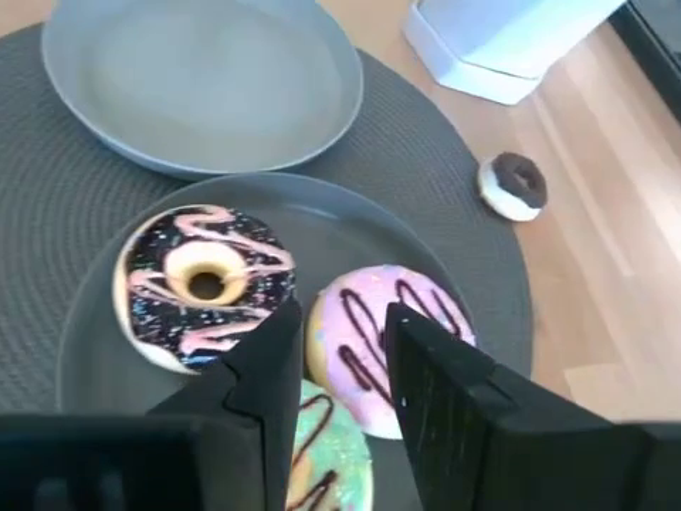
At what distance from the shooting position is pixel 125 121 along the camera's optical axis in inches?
10.23

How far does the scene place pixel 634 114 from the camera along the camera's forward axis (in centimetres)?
43.8

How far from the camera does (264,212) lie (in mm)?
255

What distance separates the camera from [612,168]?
1.278 feet

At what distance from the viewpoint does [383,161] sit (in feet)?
1.023

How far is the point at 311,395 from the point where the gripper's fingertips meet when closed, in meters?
0.087

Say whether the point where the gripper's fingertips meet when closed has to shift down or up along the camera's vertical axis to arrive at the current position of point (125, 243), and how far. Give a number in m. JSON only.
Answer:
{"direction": "up", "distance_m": 0.024}

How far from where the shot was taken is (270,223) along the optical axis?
0.832ft

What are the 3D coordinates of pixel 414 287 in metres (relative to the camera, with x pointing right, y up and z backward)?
(0.036, -0.016, -0.231)

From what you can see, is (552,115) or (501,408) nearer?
(501,408)

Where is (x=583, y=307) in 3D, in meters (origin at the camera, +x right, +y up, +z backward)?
(0.157, -0.034, -0.310)

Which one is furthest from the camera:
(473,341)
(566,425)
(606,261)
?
(606,261)

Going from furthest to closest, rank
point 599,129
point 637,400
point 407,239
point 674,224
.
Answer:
point 599,129 → point 674,224 → point 637,400 → point 407,239

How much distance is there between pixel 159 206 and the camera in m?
0.216

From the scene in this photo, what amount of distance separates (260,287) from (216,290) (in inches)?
0.98

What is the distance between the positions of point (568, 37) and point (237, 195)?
26.4 cm

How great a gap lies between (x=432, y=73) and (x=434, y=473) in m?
0.353

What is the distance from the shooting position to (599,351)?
0.973 feet

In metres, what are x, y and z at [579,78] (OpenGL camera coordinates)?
(0.219, 0.163, -0.440)

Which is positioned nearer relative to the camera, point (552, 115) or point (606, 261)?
point (606, 261)

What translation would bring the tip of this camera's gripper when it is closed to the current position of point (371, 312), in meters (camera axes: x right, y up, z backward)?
(0.013, -0.008, -0.108)

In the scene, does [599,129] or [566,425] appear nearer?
[566,425]

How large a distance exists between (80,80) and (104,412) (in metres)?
0.194

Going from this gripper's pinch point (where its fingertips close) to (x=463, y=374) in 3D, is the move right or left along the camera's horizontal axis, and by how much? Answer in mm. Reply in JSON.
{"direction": "right", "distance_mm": 17}

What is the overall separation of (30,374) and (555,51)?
0.390 metres

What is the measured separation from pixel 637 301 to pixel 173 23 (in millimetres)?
371

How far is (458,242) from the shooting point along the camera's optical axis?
29.8 centimetres
